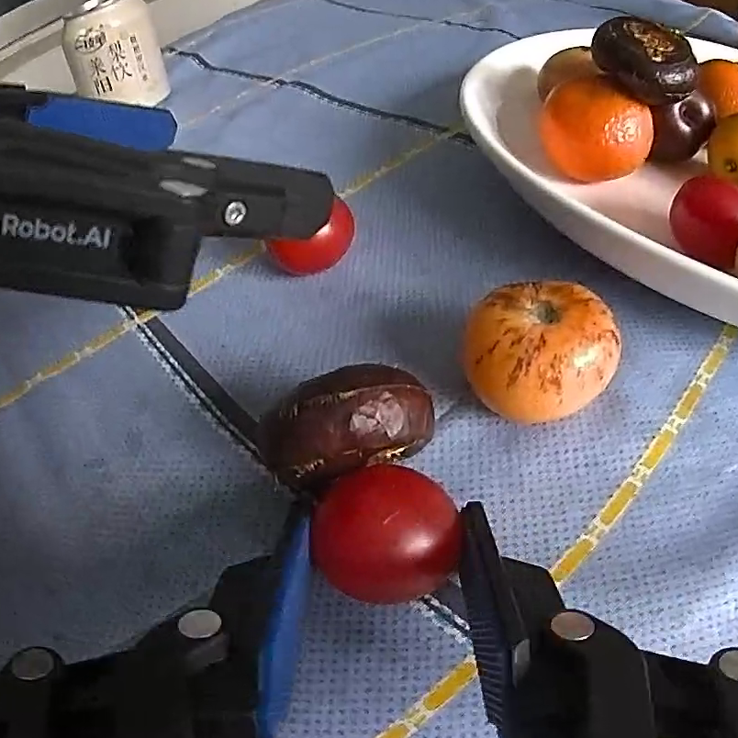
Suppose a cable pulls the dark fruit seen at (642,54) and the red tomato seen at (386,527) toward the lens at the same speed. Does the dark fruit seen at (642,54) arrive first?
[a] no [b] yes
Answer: a
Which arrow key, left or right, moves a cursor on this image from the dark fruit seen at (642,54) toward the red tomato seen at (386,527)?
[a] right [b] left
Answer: b
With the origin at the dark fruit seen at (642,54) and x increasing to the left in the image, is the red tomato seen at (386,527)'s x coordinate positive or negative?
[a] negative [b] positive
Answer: b
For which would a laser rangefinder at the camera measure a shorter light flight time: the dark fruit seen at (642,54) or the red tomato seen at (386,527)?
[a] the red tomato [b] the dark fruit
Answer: a
